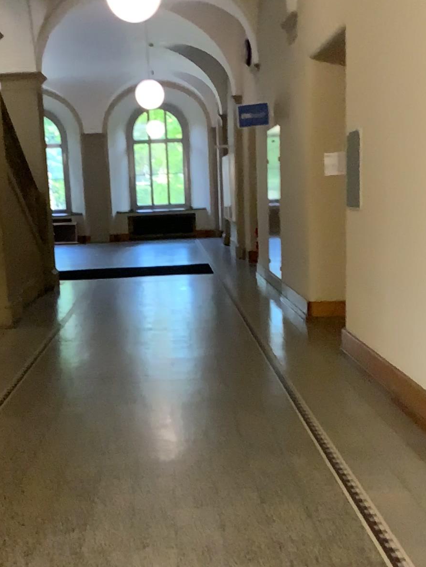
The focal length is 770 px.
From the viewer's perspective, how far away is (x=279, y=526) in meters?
3.27

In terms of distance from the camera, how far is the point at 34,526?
10.9 ft

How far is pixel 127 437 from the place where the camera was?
177 inches

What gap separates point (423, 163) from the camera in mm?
4460

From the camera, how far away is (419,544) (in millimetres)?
3067

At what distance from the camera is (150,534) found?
3.23m

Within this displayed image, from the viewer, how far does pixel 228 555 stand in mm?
3023

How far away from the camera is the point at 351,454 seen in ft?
13.5

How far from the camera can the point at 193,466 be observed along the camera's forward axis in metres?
4.03
